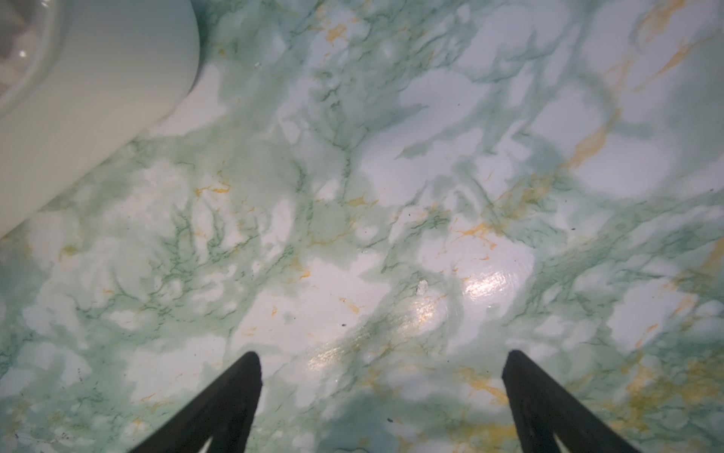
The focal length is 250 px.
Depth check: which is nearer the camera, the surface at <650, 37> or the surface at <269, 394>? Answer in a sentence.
The surface at <650, 37> is in front.
